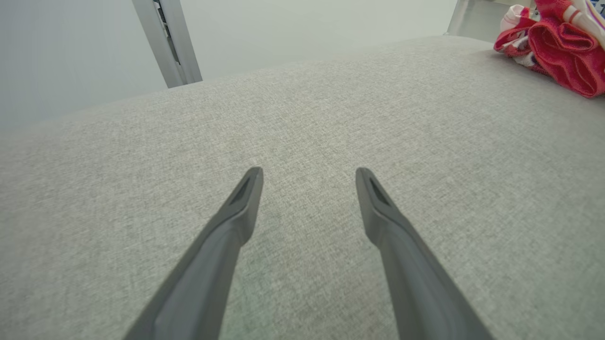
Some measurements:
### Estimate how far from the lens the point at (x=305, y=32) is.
60.5 centimeters

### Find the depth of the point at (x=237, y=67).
56.4 centimeters

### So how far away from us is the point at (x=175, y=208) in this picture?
12.2 centimeters

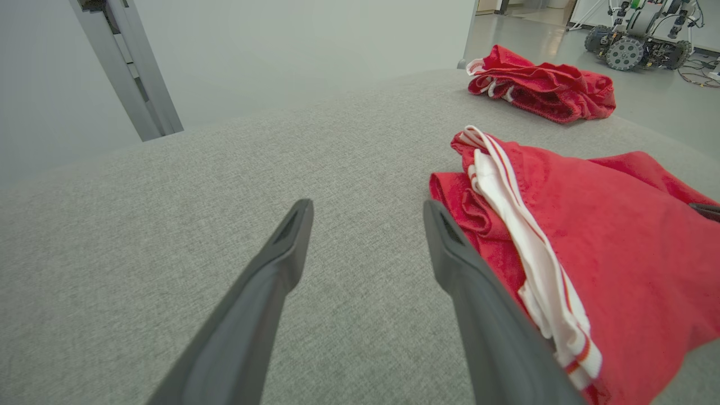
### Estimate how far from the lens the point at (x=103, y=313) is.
13.1 centimeters

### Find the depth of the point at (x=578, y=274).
13.6 centimeters

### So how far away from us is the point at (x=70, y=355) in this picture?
11.5 centimeters

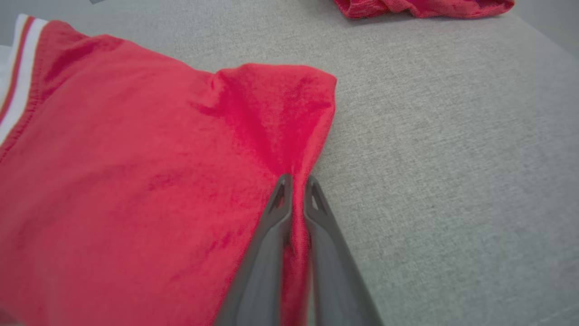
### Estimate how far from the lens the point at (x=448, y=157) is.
10.6 centimeters

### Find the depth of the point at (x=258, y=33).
17.2 centimeters

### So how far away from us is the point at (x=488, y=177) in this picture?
10.0 centimeters

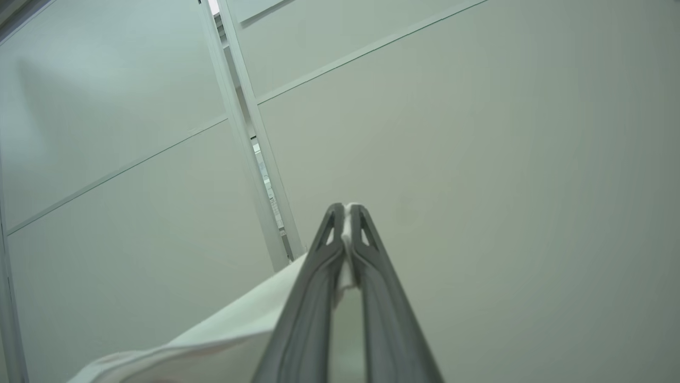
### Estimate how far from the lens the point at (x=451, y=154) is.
54.8 centimeters

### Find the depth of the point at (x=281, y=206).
61.5 centimeters

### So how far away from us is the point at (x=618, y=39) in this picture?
49.5 centimeters

